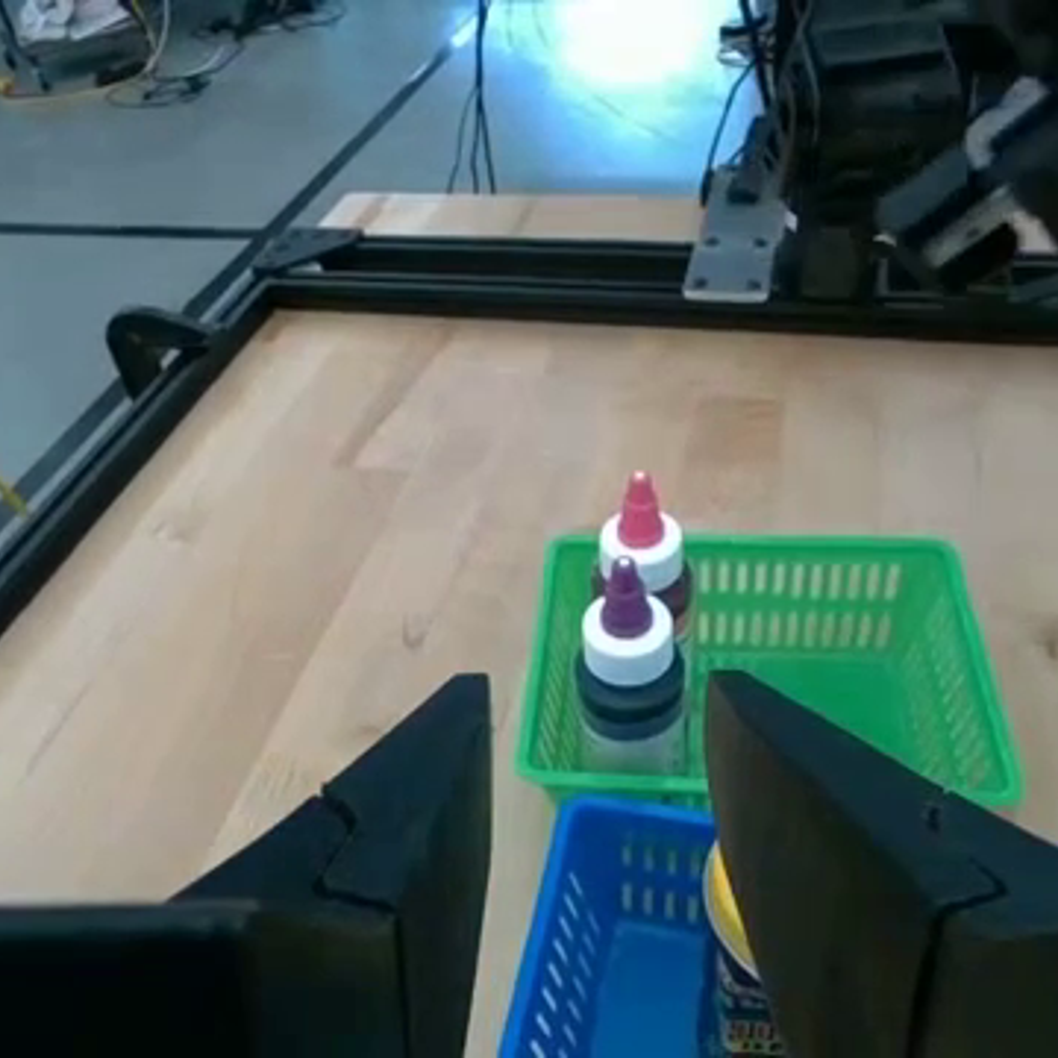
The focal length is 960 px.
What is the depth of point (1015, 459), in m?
0.457
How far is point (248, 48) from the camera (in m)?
4.021
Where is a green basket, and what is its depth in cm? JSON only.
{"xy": [833, 615], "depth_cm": 37.0}
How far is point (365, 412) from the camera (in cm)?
54.6
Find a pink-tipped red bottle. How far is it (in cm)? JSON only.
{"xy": [645, 539], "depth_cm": 29.6}
